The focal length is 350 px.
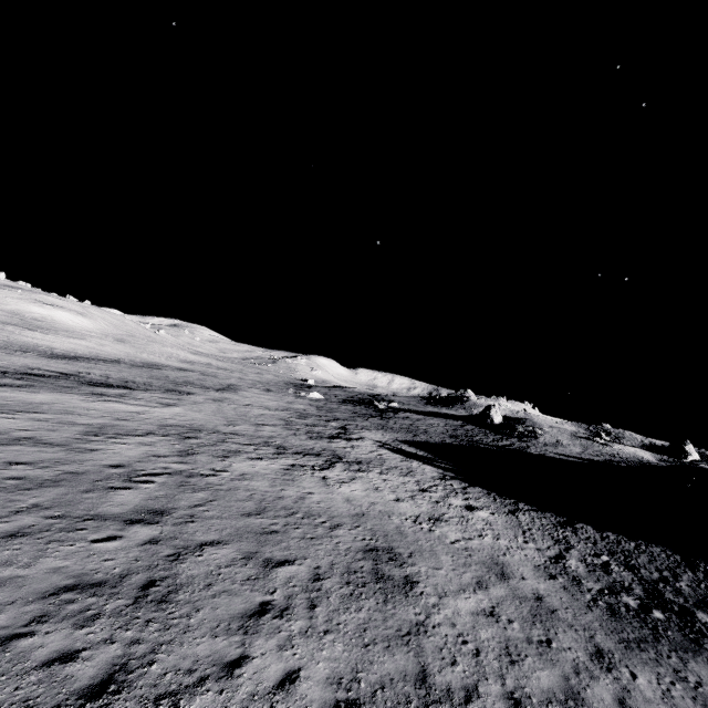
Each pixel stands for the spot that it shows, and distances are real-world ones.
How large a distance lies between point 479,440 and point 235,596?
4367 centimetres

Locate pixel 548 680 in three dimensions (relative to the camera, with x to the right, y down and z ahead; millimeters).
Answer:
(4833, 8138, 8812)

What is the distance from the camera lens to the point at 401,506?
63.5ft

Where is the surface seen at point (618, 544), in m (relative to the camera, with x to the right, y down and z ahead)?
(14.77, 10.64, 19.73)

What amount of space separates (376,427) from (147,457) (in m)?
33.7

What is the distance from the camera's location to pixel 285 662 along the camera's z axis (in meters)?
7.45

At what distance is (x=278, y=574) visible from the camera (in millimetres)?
10422

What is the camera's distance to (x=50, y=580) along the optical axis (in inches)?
318

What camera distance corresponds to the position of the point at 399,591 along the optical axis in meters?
11.1

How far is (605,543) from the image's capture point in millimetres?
19734

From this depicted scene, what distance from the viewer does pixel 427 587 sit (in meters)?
11.7

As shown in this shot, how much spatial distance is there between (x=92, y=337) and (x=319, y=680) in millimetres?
79263

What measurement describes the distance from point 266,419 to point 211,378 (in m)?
32.0

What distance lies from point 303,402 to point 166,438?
41065mm

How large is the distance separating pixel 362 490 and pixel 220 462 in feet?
26.3

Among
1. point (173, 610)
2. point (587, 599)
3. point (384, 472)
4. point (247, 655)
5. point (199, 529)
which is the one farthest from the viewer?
point (384, 472)

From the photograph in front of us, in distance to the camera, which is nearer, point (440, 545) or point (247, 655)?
point (247, 655)

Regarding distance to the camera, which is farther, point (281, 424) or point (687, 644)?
point (281, 424)

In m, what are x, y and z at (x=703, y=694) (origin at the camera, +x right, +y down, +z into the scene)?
(9.50, 9.26, 9.63)

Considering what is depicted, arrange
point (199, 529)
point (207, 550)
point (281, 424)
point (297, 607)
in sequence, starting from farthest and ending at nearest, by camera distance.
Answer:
point (281, 424) > point (199, 529) > point (207, 550) > point (297, 607)

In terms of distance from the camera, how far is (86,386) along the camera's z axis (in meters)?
30.0

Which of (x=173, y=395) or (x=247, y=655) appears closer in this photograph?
(x=247, y=655)

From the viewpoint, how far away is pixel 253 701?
6430 millimetres
